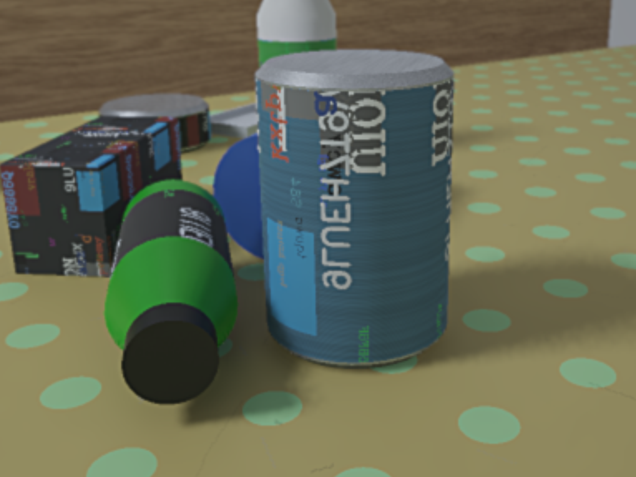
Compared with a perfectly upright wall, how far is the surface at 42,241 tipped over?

0 degrees

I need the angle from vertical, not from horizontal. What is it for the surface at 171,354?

0 degrees

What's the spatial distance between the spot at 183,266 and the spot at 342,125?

76 millimeters

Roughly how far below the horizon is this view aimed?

21 degrees

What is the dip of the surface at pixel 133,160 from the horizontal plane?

90 degrees

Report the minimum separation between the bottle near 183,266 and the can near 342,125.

12 millimeters

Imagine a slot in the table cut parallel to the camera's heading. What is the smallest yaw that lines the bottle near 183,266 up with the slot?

9 degrees

